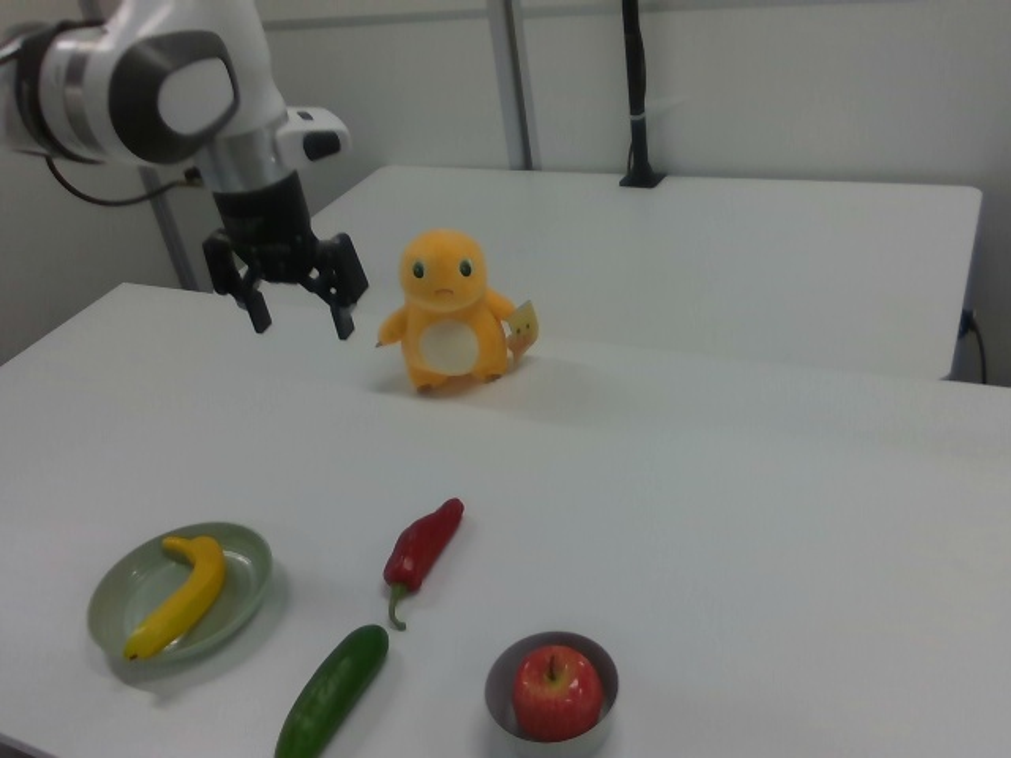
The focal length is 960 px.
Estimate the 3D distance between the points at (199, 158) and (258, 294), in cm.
17.4
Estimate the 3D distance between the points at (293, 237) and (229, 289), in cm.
10.8
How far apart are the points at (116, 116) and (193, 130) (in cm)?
5.4
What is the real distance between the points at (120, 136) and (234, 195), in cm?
16.0
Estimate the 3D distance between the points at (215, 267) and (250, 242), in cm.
8.5
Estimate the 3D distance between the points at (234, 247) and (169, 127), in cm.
20.5
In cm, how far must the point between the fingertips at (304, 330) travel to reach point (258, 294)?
5.6
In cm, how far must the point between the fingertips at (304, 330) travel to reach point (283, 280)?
6.6
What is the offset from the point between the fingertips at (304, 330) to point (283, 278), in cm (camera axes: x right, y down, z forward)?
-0.9, -4.6, -4.9
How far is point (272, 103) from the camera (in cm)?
78.5
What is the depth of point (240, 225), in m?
0.825
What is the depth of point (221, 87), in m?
0.716
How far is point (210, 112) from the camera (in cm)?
71.1
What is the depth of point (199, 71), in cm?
69.4
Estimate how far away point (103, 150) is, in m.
0.700
